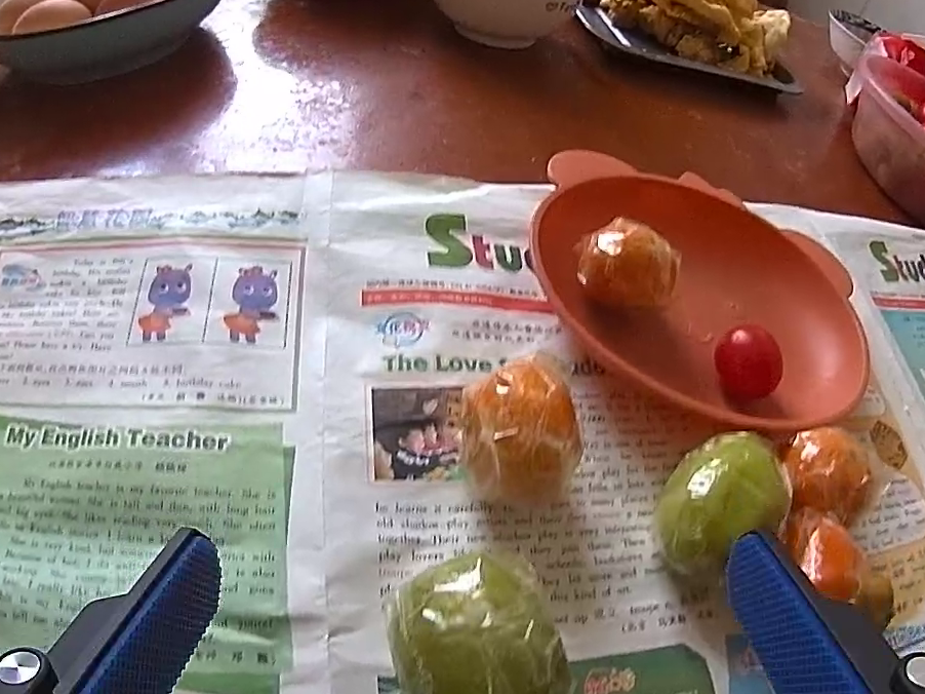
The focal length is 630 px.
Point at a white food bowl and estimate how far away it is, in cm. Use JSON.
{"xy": [490, 13], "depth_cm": 36.8}
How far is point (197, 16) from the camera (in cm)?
32.6
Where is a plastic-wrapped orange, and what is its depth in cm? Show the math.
Location: (519, 439)
Edges: (505, 364), (532, 503)
Size in the image = sqrt((532 - 505)^2 + (503 - 364)^2) = 142 px
Real size ≈ 4.1 cm
Depth = focal length * real size / size in the image = 630 * 4.1 / 142 = 18.2 cm
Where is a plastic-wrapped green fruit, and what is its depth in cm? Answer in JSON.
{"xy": [479, 658], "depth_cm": 13.5}
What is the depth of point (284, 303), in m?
0.232
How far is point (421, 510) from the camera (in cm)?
19.5
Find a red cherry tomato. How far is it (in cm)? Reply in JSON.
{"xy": [747, 356], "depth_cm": 22.9}
